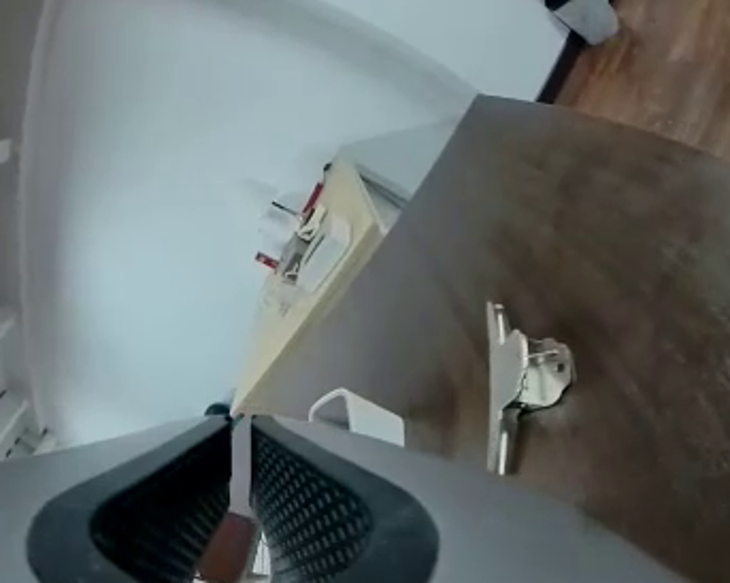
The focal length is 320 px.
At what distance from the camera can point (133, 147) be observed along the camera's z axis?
4.433ft

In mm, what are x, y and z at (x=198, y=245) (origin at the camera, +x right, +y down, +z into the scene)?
(-989, -276, 1745)

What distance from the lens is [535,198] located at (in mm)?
367

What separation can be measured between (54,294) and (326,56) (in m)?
2.601

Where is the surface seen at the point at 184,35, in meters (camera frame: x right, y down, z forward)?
(-0.788, -1.286, 1.119)

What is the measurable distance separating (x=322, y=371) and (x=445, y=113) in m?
1.502

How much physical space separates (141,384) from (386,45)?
309.5cm

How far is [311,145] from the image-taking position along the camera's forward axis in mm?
1562

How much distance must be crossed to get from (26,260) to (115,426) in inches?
85.54

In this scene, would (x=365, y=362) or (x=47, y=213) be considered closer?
(x=365, y=362)

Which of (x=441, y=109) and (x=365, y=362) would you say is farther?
(x=441, y=109)

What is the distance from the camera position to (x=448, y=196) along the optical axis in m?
0.533

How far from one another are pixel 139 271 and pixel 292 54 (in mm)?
1647

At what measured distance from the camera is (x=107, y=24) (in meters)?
0.958

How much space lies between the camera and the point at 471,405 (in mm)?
334

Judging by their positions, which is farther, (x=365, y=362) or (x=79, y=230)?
(x=79, y=230)

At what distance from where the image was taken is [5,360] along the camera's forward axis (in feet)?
6.249

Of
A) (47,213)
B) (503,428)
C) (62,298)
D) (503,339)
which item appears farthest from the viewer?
(62,298)

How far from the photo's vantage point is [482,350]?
0.357 meters

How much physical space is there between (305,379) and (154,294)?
1.737m

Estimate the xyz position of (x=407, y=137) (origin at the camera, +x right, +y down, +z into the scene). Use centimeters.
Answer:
(25.5, -78.6, 162.6)

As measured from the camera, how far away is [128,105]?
1224 mm

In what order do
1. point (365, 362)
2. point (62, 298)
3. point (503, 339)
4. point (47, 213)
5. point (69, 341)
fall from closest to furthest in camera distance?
point (503, 339) < point (365, 362) < point (47, 213) < point (62, 298) < point (69, 341)
